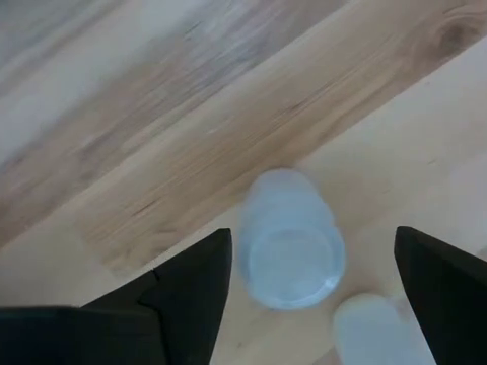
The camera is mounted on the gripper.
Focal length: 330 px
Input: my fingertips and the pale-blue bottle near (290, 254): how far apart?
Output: Roughly 2.6 centimetres.
